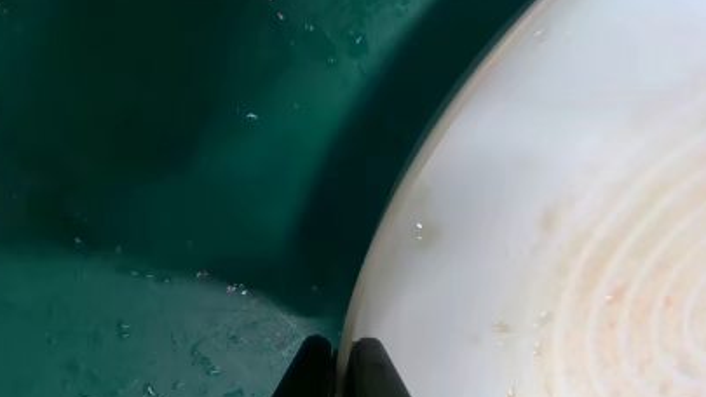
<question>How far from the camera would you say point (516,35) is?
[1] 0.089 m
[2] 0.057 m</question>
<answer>[1]</answer>
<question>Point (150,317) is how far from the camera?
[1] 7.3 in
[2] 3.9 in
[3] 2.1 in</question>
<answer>[2]</answer>
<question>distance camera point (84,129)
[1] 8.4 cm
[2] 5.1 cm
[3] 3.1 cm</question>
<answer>[1]</answer>
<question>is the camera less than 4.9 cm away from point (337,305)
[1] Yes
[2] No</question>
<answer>[2]</answer>
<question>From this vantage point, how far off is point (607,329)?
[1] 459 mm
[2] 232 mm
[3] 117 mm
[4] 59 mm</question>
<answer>[3]</answer>
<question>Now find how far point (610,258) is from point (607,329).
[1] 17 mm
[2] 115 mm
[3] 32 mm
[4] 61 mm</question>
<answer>[1]</answer>
